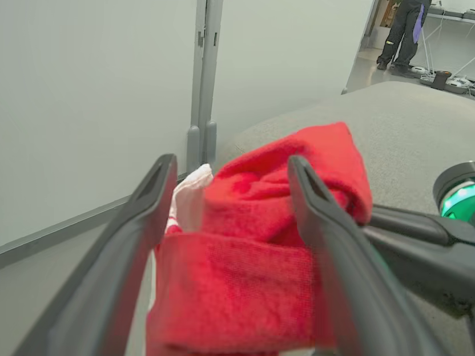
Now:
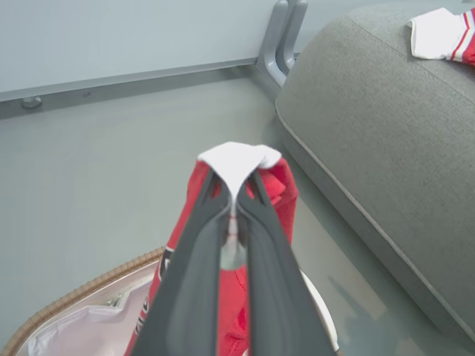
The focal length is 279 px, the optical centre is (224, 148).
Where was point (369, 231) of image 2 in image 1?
hidden
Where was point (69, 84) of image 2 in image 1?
[7, 245]
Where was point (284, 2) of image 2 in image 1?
[195, 128]
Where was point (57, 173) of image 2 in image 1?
[0, 340]
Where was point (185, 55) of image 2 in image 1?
[117, 190]
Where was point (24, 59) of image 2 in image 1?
out of view
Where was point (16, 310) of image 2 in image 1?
out of view
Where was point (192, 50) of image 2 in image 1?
[122, 185]
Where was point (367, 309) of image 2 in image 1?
out of view
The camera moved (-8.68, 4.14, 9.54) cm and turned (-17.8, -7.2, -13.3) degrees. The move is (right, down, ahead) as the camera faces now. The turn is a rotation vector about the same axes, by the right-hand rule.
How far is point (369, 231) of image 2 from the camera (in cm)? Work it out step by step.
In image 1: hidden, so can't triangulate
Depth by eye ≈ 45.3 cm
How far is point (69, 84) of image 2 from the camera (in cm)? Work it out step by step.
In image 1: (7, 245)
Lens distortion: too large to triangulate
Depth by eye ≈ 54.2 cm
